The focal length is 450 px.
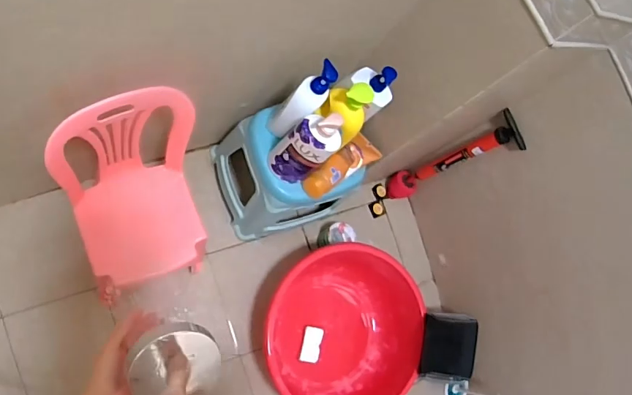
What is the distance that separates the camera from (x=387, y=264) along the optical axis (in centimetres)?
136.9

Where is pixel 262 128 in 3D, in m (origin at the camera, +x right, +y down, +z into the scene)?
(-0.124, -0.168, 1.087)

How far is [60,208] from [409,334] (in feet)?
3.797

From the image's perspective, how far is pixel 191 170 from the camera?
4.475 feet

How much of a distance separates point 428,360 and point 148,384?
1.011 meters

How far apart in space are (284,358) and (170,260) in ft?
1.659

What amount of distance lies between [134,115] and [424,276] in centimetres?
112.7

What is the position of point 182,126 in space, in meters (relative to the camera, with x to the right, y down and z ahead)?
(-0.265, -0.148, 0.884)

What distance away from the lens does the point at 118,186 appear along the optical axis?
96.2cm

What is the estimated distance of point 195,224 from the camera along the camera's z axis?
101.6cm

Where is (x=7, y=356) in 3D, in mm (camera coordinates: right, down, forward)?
(-827, 427, 963)

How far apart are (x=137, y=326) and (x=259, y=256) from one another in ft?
2.838

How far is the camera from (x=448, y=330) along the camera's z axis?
133.8cm

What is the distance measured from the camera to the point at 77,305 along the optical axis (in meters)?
1.134

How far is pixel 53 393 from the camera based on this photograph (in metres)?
1.011

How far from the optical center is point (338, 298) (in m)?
1.404

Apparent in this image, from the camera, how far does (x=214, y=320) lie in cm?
124.0
